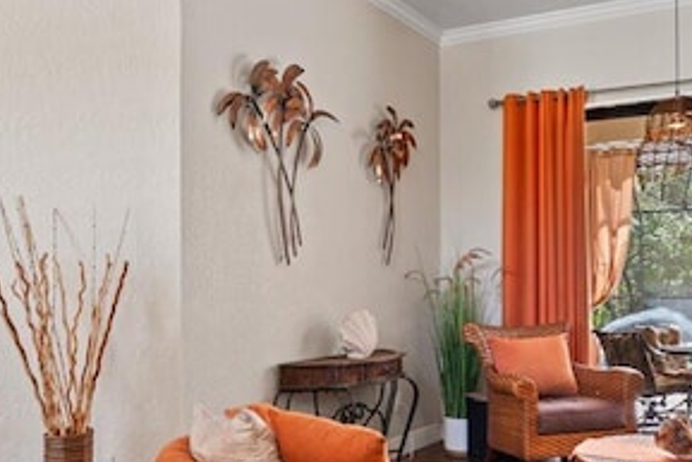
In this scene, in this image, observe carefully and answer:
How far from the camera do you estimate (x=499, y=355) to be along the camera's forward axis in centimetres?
457

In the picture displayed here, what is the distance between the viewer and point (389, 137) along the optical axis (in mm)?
5034

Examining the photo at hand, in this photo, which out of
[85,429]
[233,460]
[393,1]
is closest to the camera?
[233,460]

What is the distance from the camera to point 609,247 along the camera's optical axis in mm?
5351

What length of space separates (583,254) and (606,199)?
0.53 meters

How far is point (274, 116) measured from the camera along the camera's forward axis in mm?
4035

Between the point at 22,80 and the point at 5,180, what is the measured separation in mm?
450

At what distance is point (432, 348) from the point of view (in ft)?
18.2

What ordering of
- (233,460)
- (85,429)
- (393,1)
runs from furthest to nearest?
(393,1) > (85,429) > (233,460)

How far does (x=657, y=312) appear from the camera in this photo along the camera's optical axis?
518 centimetres

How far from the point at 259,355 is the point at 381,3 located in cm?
255

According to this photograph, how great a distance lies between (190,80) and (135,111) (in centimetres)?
30

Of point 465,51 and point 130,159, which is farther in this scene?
point 465,51

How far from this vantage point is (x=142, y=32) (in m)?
3.54

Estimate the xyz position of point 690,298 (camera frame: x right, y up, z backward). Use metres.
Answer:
(2.40, -0.47, -5.05)

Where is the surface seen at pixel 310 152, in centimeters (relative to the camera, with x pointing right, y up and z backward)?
(-19, 44, -433)

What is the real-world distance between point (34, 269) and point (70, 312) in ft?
0.80

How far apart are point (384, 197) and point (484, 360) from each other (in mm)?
1285

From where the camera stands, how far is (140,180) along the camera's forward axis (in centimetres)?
350

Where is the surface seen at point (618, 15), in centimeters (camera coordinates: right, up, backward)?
(190, 148, -520)

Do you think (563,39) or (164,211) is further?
(563,39)

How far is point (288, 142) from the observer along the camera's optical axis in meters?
4.15

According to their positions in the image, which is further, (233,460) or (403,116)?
(403,116)
